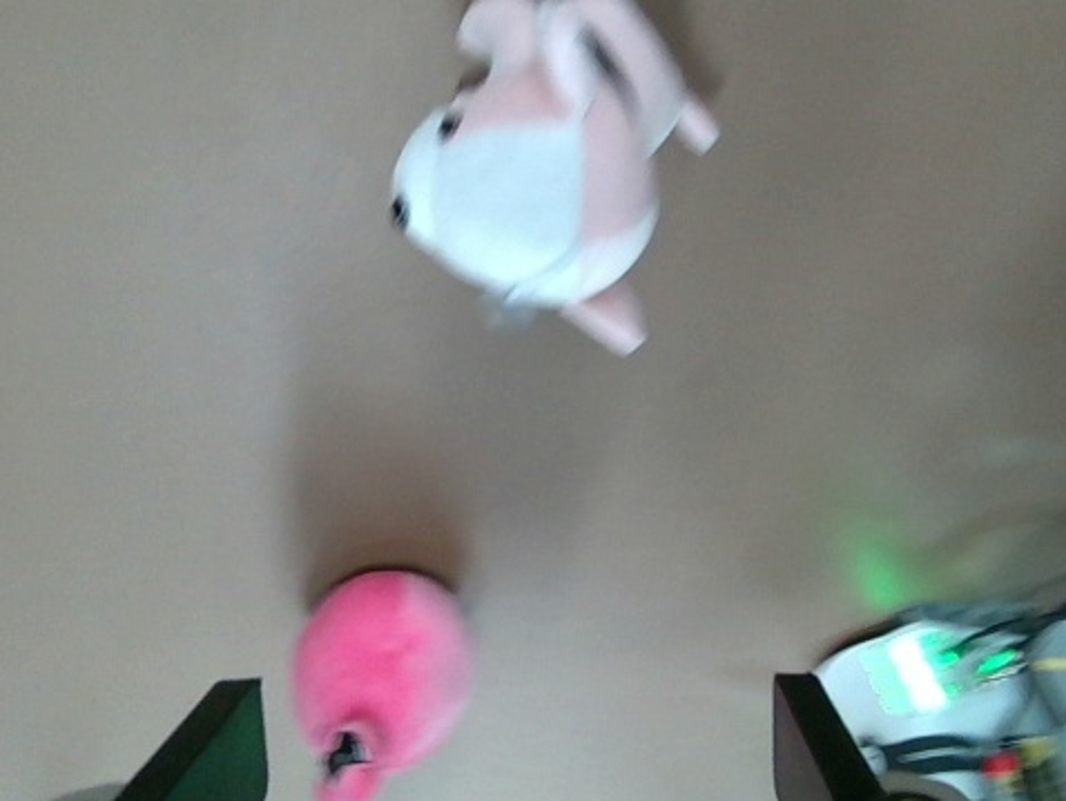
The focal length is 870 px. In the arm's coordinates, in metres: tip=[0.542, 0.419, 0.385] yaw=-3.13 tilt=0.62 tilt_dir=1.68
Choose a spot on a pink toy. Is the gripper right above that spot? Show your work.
Pink toy: pixel (522, 186)
Spot straight below the gripper: (498, 106)
Offset right in the image ≈ 0.008 m
Offset up in the image ≈ -0.026 m
Image right, in the arm's axes = (cos(yaw), sin(yaw)) = (cos(-3.13), sin(-3.13)) = (-1.000, -0.012)
Image up, in the arm's axes = (-sin(yaw), cos(yaw)) = (0.012, -1.000)
Move = offset right × image right + offset up × image up = 0.008 × (-1.000, -0.012) + (-0.026) × (0.012, -1.000) = (-0.008, 0.026) m
Goal = tip + move = (0.542, 0.419) + (-0.008, 0.026) = (0.534, 0.445) m
Distance to move = √((-0.008)² + 0.026²) = 0.027 m
Lined up (within 0.02 m)? 0.027 ≥ 0.02, so no
